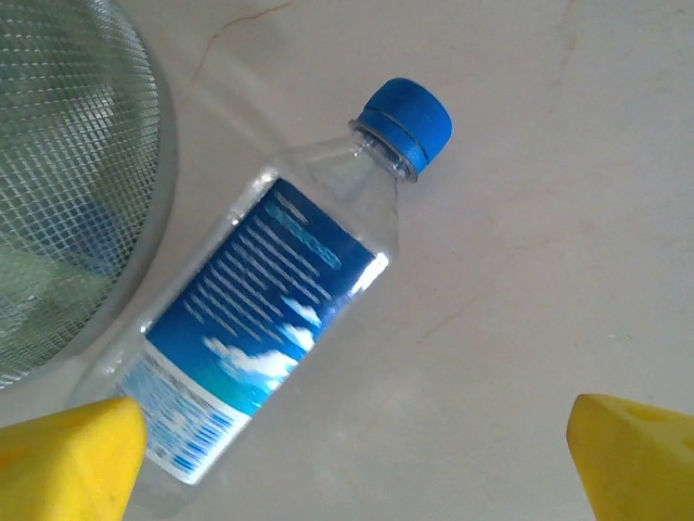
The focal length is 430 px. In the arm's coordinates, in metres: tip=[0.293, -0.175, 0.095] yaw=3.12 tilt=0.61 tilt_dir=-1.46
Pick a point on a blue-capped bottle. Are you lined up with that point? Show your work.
Blue-capped bottle: pixel (307, 238)
Spot straight below the gripper: (372, 377)
Gap right in the picture: about -0.016 m
Gap up in the picture: about 0.046 m
Picture right, in the arm's axes = (cos(yaw), sin(yaw)) = (cos(3.12), sin(3.12)) = (-1.000, 0.022)
Picture up, in the arm's axes = (-sin(yaw), cos(yaw)) = (-0.022, -1.000)
Move = gap right * picture right + gap up * picture up = -0.016 * (-1.000, 0.022) + 0.046 * (-0.022, -1.000) = (0.015, -0.046) m
Target = tip + move = (0.293, -0.175) + (0.015, -0.046) = (0.308, -0.221) m
Distance to move = sqrt(0.015^2 + (-0.046)^2) = 0.048 m
Lined up (within 0.02 m)? 0.048 >= 0.02, so no
